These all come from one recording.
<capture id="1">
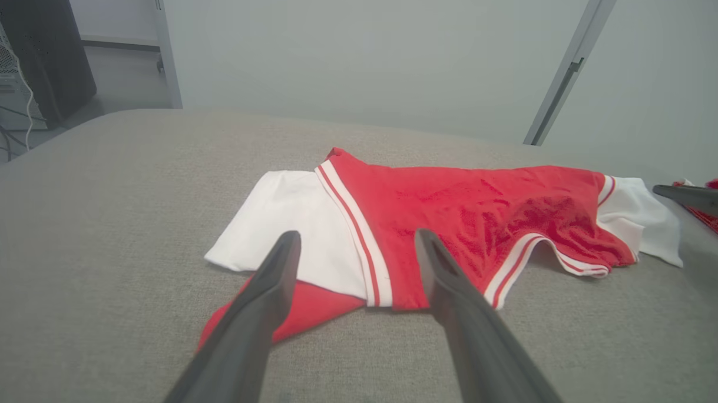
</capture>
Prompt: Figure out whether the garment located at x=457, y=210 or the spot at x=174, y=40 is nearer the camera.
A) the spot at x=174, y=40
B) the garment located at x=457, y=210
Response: B

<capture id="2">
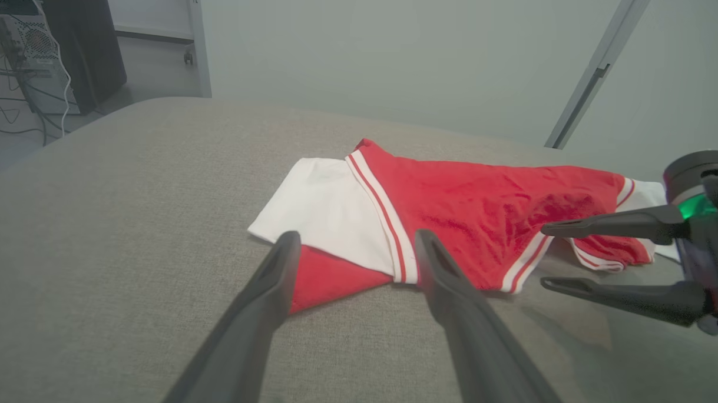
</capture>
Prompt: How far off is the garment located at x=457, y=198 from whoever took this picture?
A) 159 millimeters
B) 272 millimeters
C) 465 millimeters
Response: B

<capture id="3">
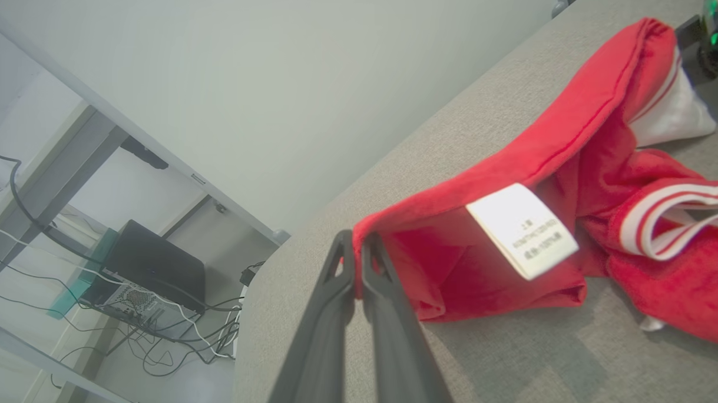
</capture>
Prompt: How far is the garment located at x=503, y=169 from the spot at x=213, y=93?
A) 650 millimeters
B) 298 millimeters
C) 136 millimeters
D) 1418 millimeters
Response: A

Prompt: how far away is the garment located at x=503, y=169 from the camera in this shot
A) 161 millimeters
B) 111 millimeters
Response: B

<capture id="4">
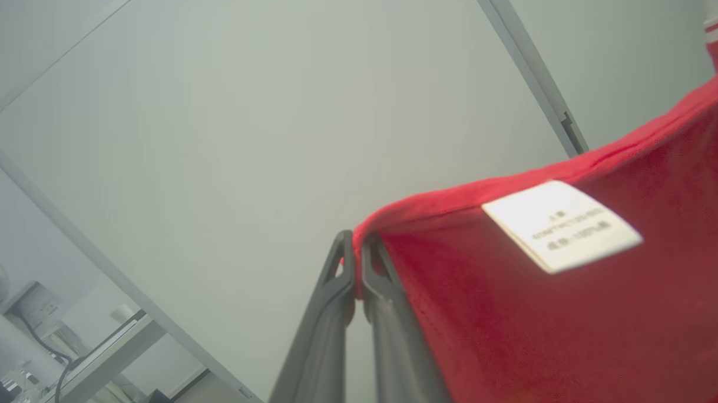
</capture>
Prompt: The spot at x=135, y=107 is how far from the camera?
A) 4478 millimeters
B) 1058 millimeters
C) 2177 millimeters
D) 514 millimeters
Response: D

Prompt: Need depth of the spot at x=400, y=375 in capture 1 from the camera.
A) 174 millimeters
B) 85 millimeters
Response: A

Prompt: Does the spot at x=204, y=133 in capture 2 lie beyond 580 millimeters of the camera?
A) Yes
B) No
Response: B

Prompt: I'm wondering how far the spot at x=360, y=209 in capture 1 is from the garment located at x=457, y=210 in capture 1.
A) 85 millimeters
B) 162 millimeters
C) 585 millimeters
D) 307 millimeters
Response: A

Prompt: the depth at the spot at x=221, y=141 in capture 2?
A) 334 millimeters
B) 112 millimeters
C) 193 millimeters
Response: A

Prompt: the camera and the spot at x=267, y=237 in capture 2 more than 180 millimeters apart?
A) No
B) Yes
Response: B

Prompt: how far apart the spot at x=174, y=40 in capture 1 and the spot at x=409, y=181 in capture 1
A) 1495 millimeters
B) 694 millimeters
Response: B

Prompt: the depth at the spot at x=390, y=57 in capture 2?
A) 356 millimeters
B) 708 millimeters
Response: B

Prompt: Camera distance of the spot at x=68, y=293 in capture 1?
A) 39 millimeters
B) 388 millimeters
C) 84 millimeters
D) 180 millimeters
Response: D

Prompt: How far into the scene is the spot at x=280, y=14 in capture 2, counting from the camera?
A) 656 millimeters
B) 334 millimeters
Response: A

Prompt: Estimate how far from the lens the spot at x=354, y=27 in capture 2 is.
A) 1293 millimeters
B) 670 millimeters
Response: B

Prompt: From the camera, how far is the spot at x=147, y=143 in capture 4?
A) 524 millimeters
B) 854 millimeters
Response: A

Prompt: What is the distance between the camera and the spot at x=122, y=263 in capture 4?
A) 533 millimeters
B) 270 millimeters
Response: A

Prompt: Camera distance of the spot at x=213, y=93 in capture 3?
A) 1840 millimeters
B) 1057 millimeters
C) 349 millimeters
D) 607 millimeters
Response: D

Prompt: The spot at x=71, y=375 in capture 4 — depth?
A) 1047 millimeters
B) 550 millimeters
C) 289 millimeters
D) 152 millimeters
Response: B

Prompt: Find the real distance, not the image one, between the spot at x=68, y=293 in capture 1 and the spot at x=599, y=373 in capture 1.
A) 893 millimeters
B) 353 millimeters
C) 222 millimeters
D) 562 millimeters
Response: B

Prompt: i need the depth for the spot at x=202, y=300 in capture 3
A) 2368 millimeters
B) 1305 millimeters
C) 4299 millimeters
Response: B

